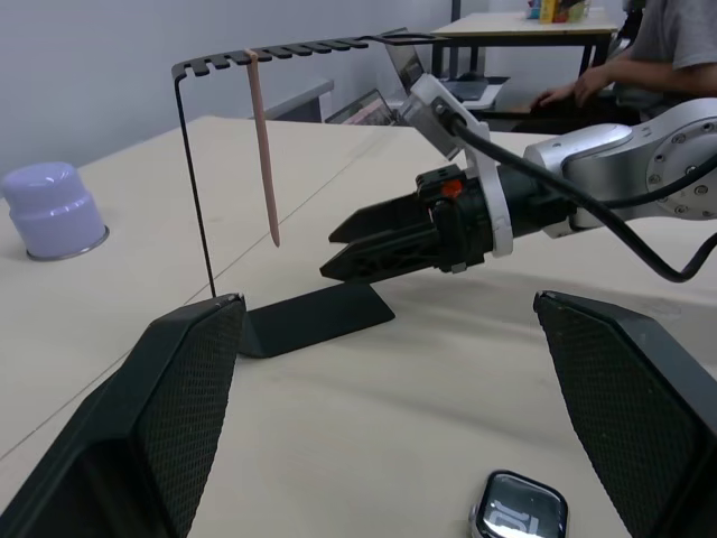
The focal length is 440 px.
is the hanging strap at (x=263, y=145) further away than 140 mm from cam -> Yes
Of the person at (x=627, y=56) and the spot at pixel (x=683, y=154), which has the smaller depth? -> Going with the spot at pixel (x=683, y=154).
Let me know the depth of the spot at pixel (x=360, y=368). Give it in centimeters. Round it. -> Maybe 26 cm.
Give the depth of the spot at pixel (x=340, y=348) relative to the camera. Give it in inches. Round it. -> Depth: 11 in.
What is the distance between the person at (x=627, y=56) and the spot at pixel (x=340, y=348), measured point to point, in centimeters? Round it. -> Somewhere around 118 cm.
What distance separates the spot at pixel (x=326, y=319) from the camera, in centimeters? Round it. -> That's 30 cm.
